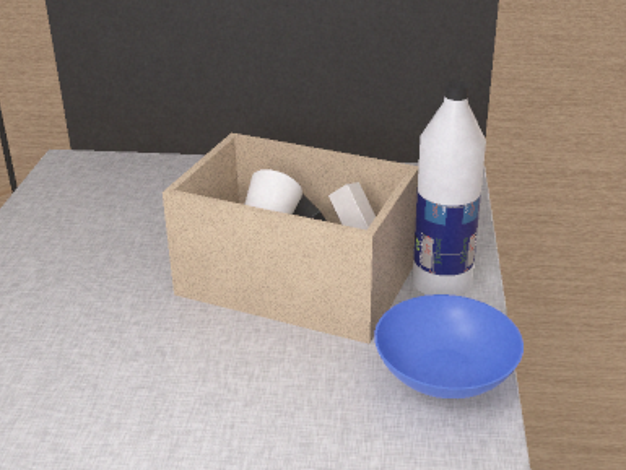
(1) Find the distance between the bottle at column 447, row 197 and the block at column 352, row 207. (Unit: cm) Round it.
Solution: 13
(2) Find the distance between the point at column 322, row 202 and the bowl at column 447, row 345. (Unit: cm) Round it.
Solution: 30
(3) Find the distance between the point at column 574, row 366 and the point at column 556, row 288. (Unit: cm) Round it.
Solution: 34
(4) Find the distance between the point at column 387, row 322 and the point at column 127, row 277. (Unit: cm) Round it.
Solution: 41
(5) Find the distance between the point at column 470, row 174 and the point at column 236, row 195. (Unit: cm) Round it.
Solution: 40
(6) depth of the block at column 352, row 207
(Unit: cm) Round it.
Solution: 118
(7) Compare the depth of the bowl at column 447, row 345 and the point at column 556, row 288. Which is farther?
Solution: point at column 556, row 288
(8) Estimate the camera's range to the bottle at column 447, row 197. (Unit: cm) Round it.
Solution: 115
